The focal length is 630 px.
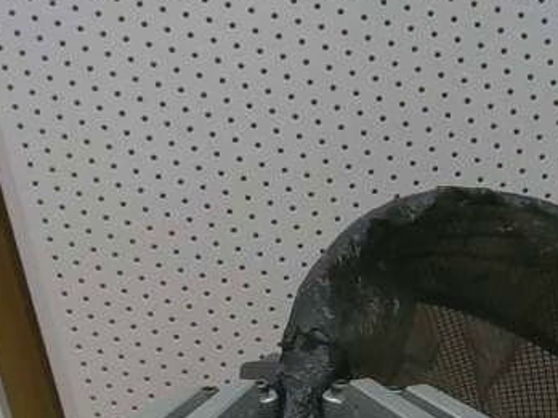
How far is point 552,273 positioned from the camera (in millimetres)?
286

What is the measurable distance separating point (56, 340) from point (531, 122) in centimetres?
43.4

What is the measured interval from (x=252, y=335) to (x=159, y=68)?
0.23 metres

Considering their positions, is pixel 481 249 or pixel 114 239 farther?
pixel 114 239

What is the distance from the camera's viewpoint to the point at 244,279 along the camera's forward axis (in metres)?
0.53

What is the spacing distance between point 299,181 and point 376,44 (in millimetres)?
124

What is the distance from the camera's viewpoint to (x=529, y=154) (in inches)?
20.14

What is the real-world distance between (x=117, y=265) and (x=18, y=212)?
3.82 inches

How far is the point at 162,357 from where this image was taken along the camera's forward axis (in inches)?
21.00

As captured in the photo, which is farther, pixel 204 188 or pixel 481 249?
pixel 204 188

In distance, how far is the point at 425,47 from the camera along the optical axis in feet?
1.65

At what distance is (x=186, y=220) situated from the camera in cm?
52.1

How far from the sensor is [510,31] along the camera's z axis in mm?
500

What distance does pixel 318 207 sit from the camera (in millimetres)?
517

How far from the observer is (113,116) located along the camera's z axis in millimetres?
511

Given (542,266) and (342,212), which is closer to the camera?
(542,266)

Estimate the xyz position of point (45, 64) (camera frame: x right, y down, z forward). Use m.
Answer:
(-0.189, -0.116, 0.507)

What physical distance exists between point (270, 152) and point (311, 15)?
11.2cm

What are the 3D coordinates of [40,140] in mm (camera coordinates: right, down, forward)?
(-196, -56, 514)

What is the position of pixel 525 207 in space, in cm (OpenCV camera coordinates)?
(10.5, 0.0, 27.3)

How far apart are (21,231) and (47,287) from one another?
2.10 inches
